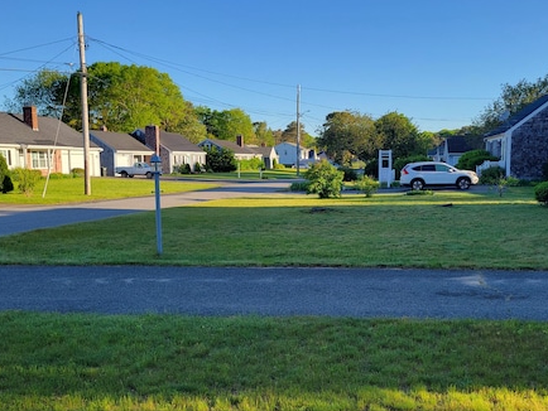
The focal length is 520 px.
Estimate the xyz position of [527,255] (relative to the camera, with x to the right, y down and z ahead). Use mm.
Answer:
(4552, 896, 9074)

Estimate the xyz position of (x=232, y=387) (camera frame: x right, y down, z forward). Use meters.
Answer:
(-0.31, 1.38, 3.92)

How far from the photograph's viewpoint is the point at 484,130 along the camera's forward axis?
2302 inches

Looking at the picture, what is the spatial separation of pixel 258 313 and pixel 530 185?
1237 inches

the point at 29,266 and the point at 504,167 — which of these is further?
the point at 504,167

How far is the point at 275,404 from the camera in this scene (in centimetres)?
361

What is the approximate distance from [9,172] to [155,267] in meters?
26.3

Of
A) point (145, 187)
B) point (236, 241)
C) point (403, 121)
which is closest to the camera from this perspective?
point (236, 241)

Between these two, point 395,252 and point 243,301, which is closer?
point 243,301

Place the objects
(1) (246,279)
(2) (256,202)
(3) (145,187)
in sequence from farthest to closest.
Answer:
1. (3) (145,187)
2. (2) (256,202)
3. (1) (246,279)

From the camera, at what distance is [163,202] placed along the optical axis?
26.4 metres

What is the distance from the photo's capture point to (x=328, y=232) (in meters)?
13.0

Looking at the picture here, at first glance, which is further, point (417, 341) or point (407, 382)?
point (417, 341)

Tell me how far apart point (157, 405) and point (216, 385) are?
50 cm

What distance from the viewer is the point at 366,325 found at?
533 centimetres

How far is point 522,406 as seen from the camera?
3.42 m

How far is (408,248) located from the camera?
33.2 ft

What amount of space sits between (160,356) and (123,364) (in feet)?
1.07

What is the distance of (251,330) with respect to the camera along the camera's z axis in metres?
5.24

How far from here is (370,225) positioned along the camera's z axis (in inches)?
573

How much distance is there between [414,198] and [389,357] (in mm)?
20875

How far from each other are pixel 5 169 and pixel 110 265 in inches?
1019

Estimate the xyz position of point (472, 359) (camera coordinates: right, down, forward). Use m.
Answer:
(1.68, 1.31, 4.26)
